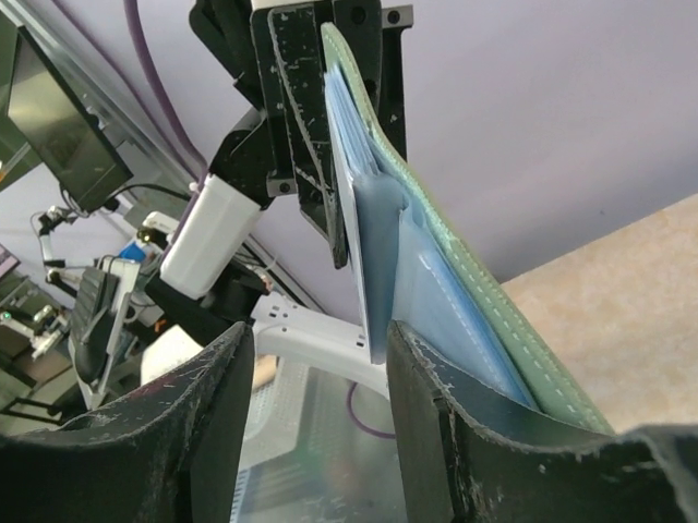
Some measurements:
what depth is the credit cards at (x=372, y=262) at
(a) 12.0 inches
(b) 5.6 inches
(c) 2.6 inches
(b)
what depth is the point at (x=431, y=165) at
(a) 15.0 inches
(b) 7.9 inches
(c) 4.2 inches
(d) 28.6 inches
(d)
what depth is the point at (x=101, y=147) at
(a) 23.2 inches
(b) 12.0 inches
(a)
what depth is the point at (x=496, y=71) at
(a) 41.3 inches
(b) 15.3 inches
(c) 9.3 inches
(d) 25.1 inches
(d)
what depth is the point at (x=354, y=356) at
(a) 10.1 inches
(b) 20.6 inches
(b)
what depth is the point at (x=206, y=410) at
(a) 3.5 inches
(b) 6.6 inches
(a)
